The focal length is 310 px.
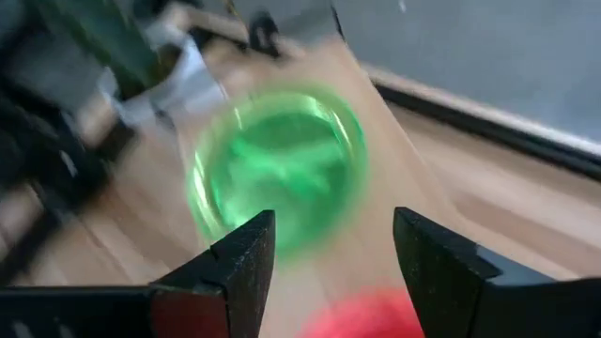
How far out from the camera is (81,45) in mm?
324

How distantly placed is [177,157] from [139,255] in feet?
0.543

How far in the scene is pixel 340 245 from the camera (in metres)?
0.223

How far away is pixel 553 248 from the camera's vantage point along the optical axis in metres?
0.303

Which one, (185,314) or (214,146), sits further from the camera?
(214,146)

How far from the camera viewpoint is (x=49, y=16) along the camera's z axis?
0.957ft

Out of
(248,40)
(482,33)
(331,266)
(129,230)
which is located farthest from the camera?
(482,33)

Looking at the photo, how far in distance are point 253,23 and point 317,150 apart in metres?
0.394

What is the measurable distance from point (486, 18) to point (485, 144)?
135.2cm

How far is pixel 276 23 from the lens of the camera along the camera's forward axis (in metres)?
0.580

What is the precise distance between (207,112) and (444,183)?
0.283 meters

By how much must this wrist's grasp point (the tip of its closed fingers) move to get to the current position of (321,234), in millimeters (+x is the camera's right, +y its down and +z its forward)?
(1, 30, 120)

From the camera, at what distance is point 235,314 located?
0.211 feet

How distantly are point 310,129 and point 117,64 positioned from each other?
0.812ft

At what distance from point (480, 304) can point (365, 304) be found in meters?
0.145

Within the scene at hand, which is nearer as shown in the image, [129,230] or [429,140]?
[429,140]

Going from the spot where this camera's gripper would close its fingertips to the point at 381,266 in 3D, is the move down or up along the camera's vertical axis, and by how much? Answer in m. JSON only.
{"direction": "down", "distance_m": 0.047}

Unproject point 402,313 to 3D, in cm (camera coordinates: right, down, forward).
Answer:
(5.8, 8.7, 18.4)

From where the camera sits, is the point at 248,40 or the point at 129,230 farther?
the point at 248,40

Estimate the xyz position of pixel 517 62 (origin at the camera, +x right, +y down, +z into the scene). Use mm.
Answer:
(874, -446, 1248)

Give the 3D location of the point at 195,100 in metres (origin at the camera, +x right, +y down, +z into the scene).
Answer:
(-0.143, -0.090, 0.395)

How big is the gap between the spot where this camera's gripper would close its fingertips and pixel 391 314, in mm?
111

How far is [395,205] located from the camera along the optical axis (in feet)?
0.733

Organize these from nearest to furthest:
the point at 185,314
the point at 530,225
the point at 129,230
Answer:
the point at 185,314
the point at 530,225
the point at 129,230

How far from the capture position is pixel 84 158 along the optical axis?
20.79 inches

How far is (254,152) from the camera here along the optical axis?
27.8 centimetres

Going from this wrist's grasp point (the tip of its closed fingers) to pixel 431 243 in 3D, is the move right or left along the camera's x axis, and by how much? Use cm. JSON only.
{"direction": "right", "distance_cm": 2.2}
